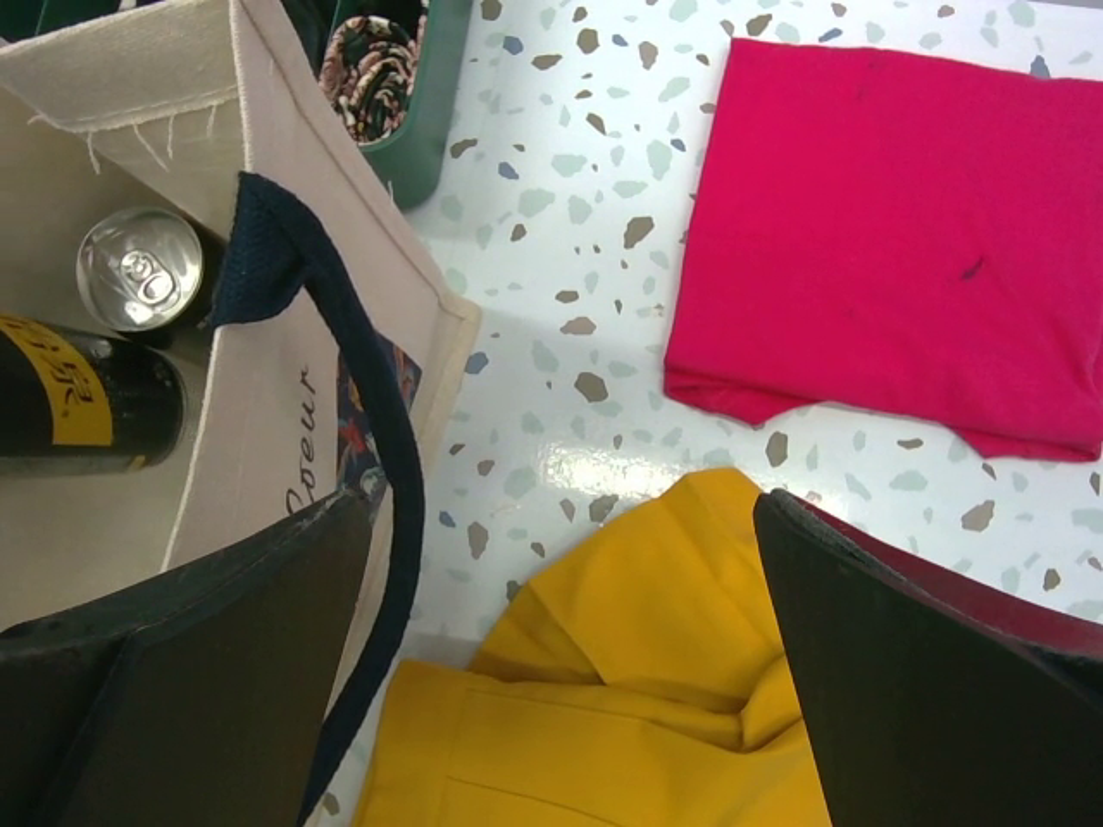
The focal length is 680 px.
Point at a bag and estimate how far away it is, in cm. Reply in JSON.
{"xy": [159, 102], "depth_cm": 18.7}
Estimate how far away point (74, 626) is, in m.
0.07
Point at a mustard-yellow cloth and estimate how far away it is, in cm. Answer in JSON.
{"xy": [626, 698], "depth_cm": 33.1}
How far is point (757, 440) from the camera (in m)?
0.39
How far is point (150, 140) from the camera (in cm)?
19.8
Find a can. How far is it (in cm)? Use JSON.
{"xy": [93, 404], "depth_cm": 25.0}
